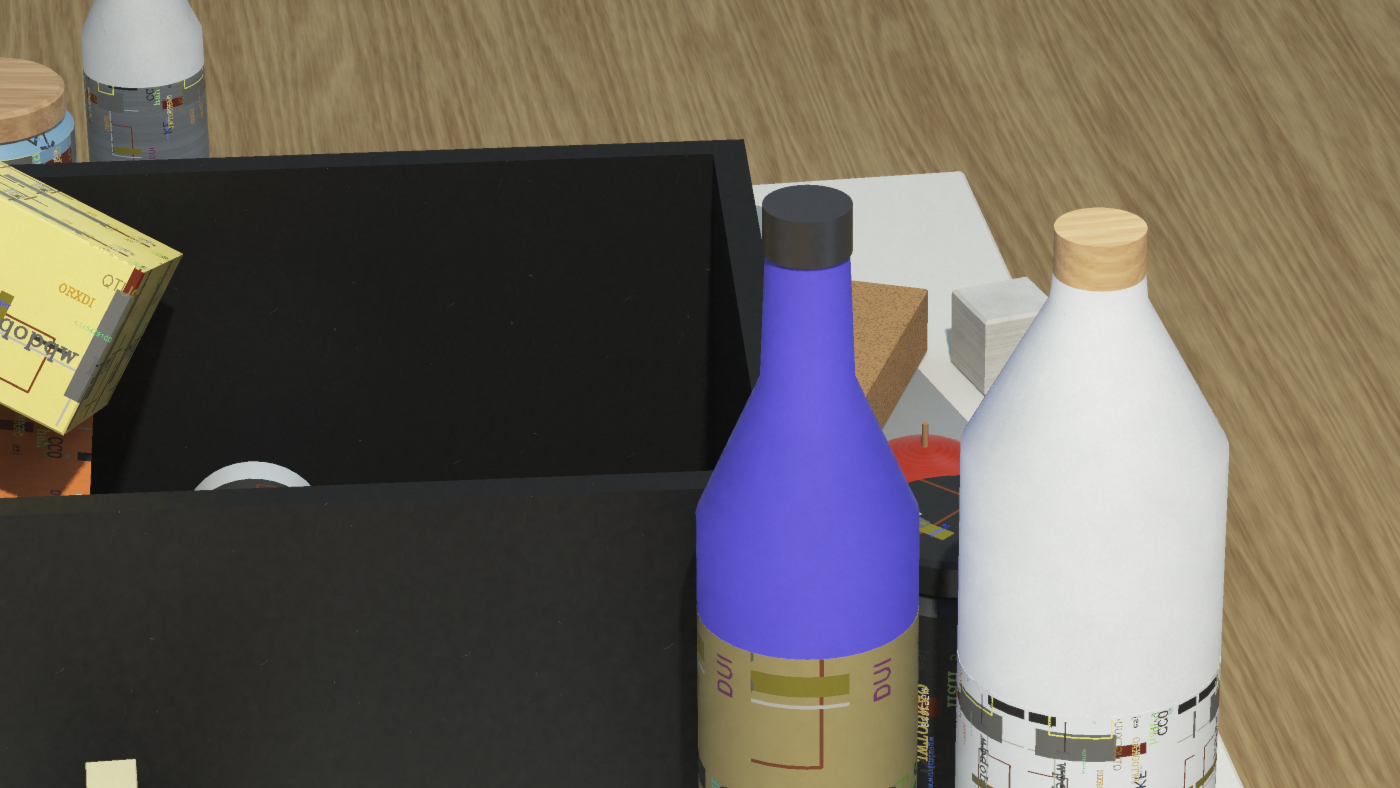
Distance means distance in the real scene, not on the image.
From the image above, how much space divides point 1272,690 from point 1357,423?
1.352ft

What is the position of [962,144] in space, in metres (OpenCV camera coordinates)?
(0.221, -0.210, 4.293)

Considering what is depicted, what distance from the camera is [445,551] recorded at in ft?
5.843

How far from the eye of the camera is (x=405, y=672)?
180.2cm

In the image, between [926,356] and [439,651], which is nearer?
[439,651]

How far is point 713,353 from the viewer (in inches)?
81.62

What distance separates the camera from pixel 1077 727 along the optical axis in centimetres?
166.7

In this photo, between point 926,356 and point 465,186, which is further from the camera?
point 926,356

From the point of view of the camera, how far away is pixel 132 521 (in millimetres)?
1768

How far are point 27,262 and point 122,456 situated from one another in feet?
0.855

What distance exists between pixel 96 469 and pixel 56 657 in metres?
0.296

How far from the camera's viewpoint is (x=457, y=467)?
2.089 m

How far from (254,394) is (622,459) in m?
0.153

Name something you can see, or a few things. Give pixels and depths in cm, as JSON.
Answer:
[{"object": "bottle", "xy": [807, 543], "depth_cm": 169.4}]

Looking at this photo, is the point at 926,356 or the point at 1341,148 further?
the point at 1341,148

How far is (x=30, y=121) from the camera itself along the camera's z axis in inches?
87.02

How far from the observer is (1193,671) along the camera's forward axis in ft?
5.488

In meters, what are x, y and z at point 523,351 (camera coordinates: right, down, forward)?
(-0.072, -0.017, 2.067)
